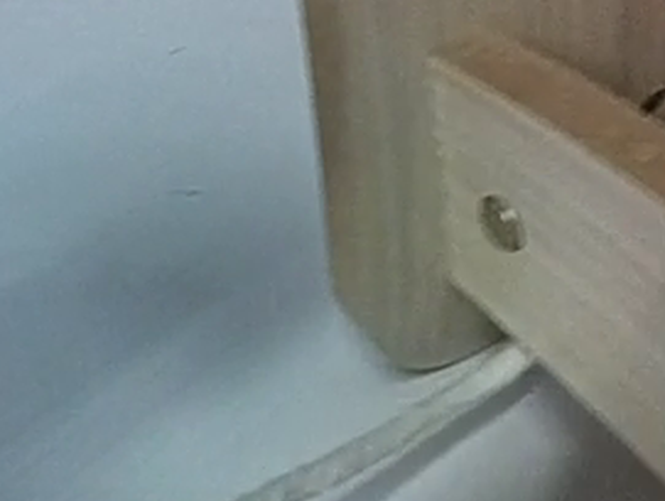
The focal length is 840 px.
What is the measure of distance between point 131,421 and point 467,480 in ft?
0.233

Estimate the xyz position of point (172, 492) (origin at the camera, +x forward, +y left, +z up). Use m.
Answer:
(0.160, 0.031, -0.048)

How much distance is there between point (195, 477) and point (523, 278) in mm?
76

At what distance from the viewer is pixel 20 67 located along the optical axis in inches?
10.78

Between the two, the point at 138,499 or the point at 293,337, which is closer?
the point at 138,499

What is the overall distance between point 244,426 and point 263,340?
23 mm

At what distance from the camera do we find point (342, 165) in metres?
0.140

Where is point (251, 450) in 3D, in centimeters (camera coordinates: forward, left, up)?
(16.7, 1.6, -4.1)

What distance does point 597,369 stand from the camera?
126 millimetres

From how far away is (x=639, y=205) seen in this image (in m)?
0.103

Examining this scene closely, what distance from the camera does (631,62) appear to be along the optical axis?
0.523 ft

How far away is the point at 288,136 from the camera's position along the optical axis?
24.0 centimetres

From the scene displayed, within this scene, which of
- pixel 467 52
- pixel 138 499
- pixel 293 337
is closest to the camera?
pixel 467 52

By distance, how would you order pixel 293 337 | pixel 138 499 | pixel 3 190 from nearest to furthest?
pixel 138 499 < pixel 293 337 < pixel 3 190

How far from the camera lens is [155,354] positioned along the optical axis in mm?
185

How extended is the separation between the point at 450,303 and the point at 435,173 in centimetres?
3.4

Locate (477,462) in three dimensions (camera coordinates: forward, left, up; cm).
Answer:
(16.5, -3.0, -4.2)

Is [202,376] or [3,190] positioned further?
[3,190]

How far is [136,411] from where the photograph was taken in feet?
0.570

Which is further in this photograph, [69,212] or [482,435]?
[69,212]

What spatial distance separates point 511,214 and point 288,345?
2.88 inches

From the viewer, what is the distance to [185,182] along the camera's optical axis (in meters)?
0.226

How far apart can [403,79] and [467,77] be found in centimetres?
1.1
